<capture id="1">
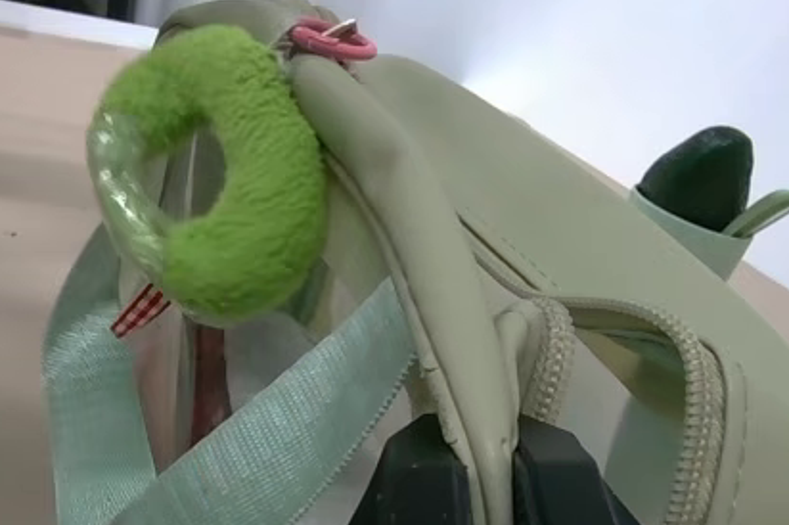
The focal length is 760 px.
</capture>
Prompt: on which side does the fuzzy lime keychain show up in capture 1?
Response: left

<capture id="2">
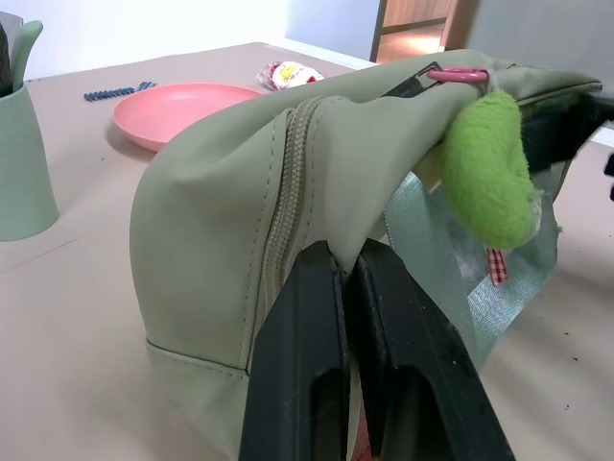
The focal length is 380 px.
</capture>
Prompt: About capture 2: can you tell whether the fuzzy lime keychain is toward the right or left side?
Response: right

